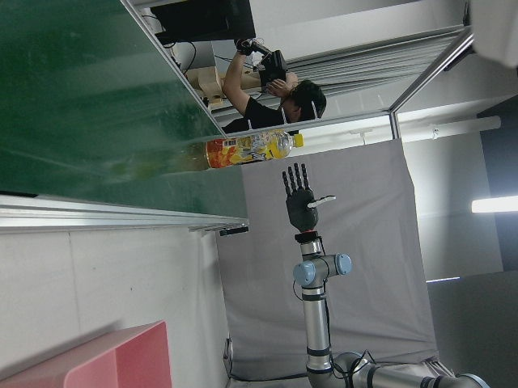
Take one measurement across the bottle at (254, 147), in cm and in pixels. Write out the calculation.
Physical size ≈ 6.2 cm
Edges: (252, 135), (257, 161)
Size in the image = √((257 - 252)² + (161 - 135)²) = 26 px
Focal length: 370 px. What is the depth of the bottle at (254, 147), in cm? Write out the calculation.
Distance from the camera = focal length · physical size / size in the image = 370 · 6.2 / 26 = 88.2 cm
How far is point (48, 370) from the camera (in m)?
0.430
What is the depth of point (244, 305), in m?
1.750
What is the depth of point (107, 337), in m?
0.627
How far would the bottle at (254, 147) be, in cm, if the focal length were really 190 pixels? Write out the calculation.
Distance from the camera = focal length · physical size / size in the image = 190 · 6.2 / 26 = 45.3 cm
